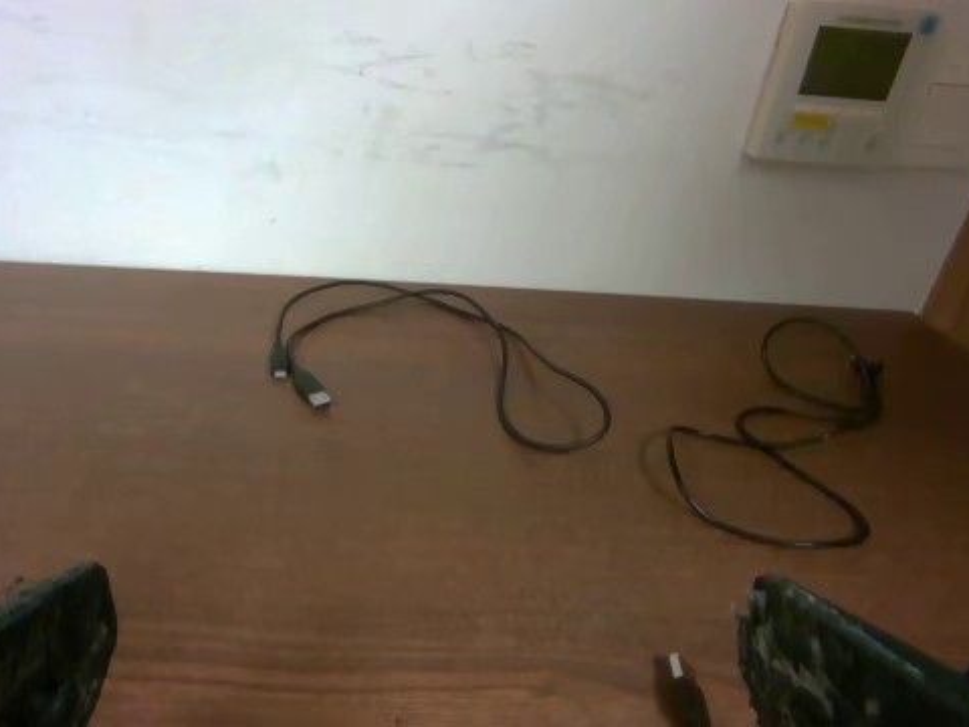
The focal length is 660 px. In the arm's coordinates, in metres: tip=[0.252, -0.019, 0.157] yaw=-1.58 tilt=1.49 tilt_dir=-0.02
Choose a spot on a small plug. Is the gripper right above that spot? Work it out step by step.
Small plug: at (307, 384)
Spot straight below the gripper: below the image
Gap right in the image ≈ -0.077 m
Gap up in the image ≈ 0.315 m
Image right, in the arm's axes = (cos(yaw), sin(yaw)) = (cos(-1.58), sin(-1.58)) = (-0.009, -1.000)
Image up, in the arm's axes = (-sin(yaw), cos(yaw)) = (1.000, -0.009)
Move = gap right * image right + gap up * image up = -0.077 * (-0.009, -1.000) + 0.315 * (1.000, -0.009) = (0.316, 0.074) m
New position = tip + move = (0.252, -0.019) + (0.316, 0.074) = (0.568, 0.055) m
Distance to move = sqrt(0.316^2 + 0.074^2) = 0.325 m
Lined up (within 0.02 m)? 0.325 >= 0.02, so no
